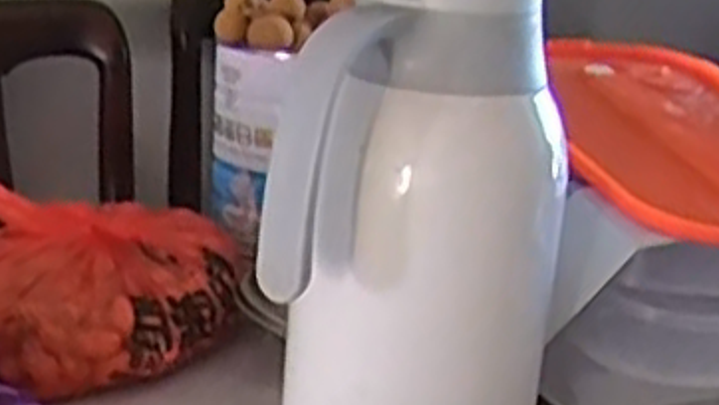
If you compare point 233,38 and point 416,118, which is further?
point 233,38

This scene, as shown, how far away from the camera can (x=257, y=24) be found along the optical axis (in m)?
0.84

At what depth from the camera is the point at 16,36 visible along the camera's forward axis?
46.15 inches

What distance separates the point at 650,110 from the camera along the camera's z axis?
32.70 inches

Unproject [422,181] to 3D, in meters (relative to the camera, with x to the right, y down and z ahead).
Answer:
(0.029, -0.010, 0.547)

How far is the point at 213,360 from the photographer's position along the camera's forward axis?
73.6 centimetres

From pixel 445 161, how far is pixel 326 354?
0.11 metres

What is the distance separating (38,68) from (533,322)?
74.9 centimetres

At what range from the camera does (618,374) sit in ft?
2.20

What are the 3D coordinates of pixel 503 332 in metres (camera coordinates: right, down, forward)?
(0.070, 0.064, 0.574)

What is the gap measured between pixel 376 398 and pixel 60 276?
0.23m

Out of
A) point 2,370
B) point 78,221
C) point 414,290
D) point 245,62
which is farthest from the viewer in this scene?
point 245,62

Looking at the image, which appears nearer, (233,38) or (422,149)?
(422,149)

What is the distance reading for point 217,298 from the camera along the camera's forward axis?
755 mm

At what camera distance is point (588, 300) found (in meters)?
0.67

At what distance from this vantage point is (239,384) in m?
0.72

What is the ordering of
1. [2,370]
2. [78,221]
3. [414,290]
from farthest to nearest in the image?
[78,221] > [2,370] > [414,290]

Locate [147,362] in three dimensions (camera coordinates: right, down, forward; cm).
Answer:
(-12.8, 9.7, 70.7)

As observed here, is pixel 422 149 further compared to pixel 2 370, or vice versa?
pixel 2 370

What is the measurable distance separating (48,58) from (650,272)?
2.411 ft

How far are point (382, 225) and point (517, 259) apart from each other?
0.237ft

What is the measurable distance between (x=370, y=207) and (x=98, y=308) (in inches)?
8.86

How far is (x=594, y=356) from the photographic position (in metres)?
0.67
